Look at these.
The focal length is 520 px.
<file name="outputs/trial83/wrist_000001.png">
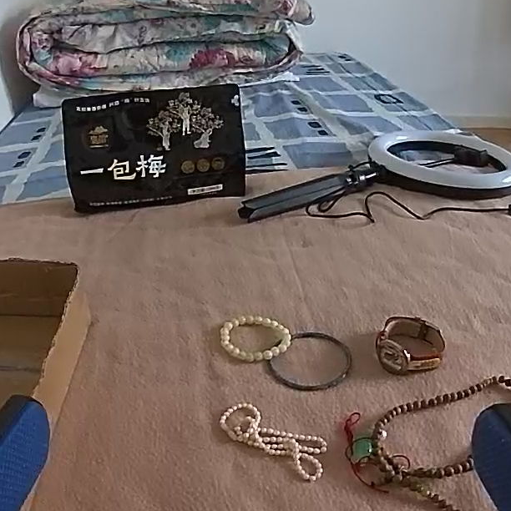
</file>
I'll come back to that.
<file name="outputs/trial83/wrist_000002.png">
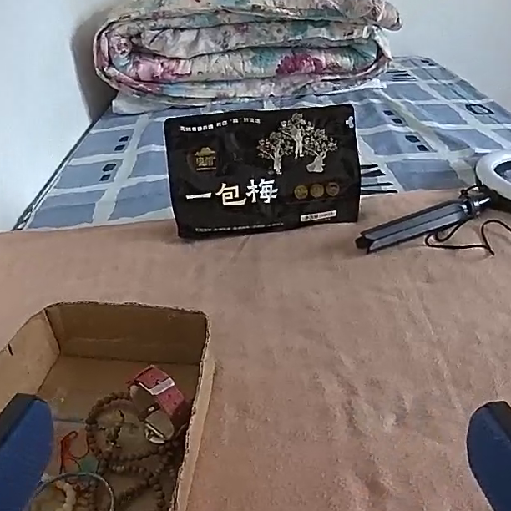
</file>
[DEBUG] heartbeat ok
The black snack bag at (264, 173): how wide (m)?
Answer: 0.153 meters
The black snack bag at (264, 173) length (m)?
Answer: 0.238 meters
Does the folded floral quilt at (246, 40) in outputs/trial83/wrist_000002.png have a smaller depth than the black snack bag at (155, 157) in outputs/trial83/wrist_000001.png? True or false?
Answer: false
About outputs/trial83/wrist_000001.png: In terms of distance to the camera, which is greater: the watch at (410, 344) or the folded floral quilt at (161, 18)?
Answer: the folded floral quilt
